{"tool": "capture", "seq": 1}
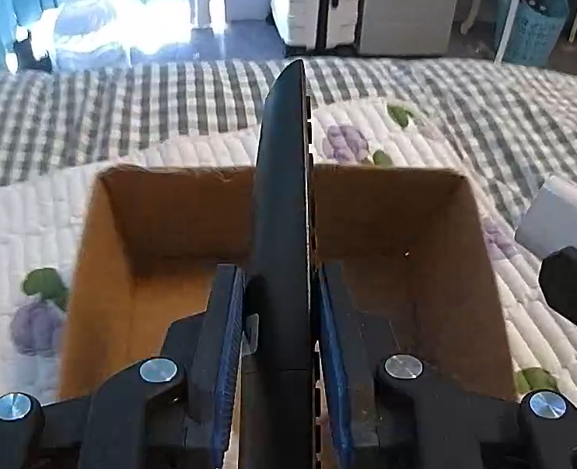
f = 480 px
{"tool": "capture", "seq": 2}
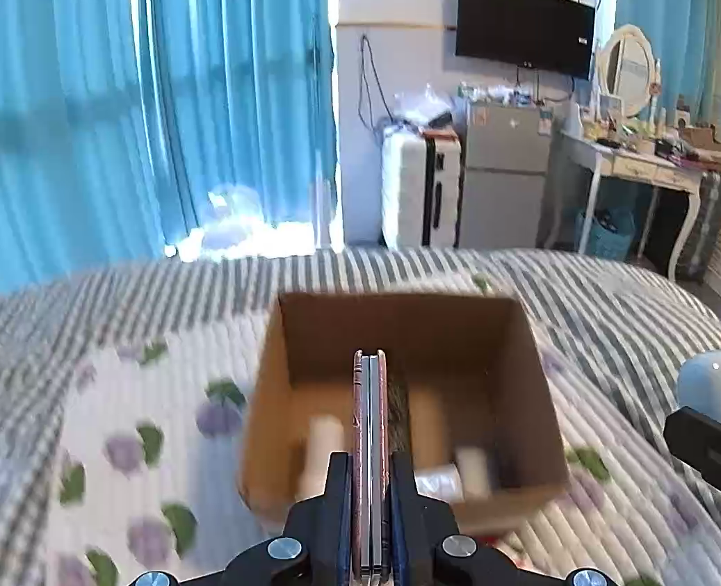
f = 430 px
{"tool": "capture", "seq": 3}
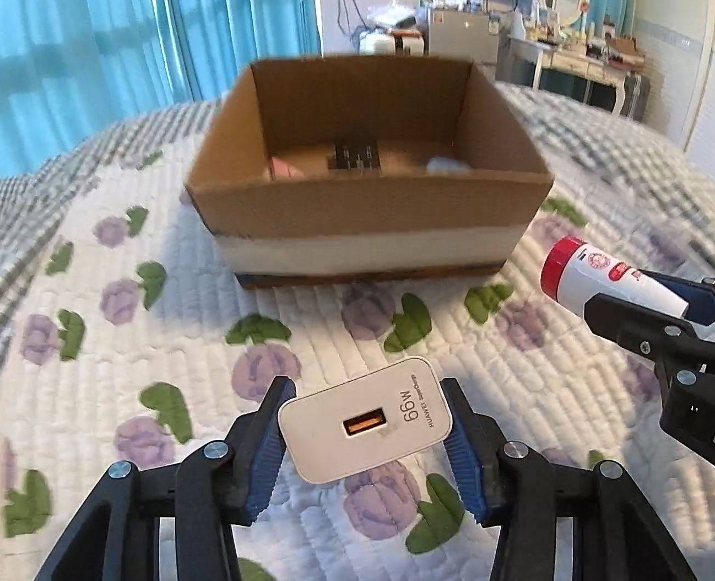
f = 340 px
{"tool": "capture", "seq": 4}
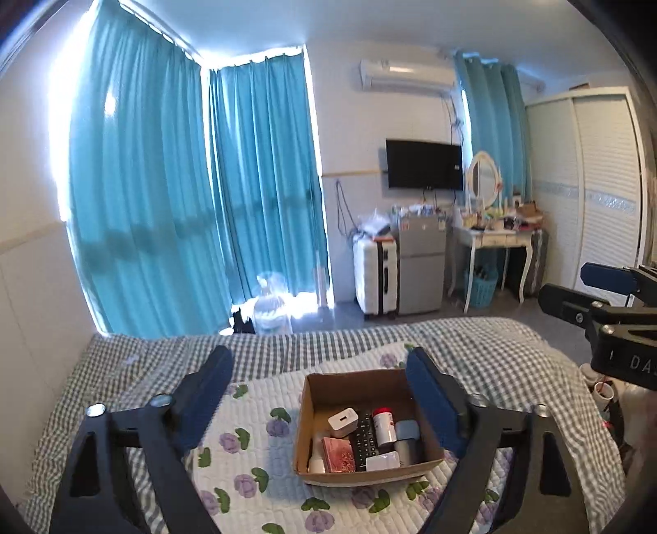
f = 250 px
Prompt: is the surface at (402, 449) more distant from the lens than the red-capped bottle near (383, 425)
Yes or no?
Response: no

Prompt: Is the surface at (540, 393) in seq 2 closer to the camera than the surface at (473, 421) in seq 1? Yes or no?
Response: no

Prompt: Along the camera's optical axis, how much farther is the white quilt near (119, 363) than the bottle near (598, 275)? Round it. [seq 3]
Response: 7 cm

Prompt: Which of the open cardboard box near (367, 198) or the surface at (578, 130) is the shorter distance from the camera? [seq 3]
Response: the open cardboard box near (367, 198)

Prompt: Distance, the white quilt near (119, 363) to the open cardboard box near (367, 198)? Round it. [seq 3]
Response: 20 cm

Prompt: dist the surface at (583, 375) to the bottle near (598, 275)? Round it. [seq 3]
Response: 11 cm

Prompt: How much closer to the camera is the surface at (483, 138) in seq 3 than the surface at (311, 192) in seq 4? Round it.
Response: 185 cm

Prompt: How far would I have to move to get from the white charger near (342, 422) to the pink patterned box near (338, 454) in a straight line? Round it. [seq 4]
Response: 6 cm

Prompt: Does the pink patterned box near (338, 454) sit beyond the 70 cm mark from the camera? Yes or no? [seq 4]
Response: no

